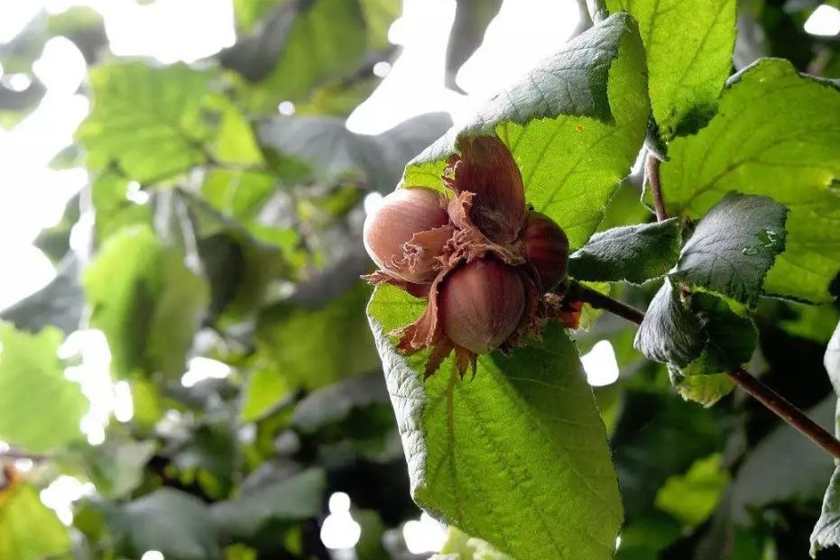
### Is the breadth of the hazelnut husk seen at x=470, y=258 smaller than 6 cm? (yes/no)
Yes

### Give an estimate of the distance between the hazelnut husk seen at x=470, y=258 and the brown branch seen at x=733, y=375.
6.5 cm

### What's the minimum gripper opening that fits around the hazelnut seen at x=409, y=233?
1.7 cm

